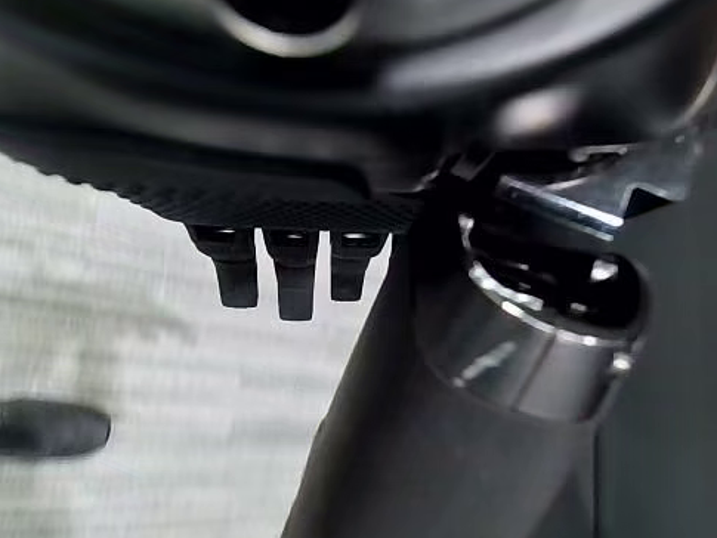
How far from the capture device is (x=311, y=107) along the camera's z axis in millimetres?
53

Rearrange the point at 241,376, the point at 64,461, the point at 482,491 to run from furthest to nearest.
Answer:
1. the point at 241,376
2. the point at 64,461
3. the point at 482,491

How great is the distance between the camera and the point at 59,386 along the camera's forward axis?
19.93 inches

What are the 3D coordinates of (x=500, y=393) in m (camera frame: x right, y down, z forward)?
(0.021, 0.019, 0.066)

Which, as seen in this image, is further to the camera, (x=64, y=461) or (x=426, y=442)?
(x=64, y=461)

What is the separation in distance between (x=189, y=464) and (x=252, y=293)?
0.47 m

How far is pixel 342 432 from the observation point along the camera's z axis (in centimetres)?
8.7

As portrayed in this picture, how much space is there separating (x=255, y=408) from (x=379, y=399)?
561mm

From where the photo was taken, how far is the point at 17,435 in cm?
46.0

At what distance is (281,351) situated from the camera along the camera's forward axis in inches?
24.77

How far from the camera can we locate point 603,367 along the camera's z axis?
0.06 m

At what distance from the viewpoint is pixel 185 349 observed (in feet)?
1.88

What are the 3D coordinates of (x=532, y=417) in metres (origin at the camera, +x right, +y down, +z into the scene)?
(0.026, 0.022, 0.066)

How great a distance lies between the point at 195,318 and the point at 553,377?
579 millimetres

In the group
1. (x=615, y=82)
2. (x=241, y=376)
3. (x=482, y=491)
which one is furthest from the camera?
(x=241, y=376)

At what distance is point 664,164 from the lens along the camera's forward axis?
0.07 m

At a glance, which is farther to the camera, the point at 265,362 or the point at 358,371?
the point at 265,362

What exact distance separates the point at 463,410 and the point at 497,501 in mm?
19

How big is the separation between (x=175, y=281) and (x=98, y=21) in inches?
23.07

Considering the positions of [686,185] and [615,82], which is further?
[686,185]

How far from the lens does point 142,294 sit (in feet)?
1.86

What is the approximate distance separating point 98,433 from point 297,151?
0.57 metres

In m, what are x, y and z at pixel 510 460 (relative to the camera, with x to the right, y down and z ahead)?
(0.024, 0.031, 0.069)
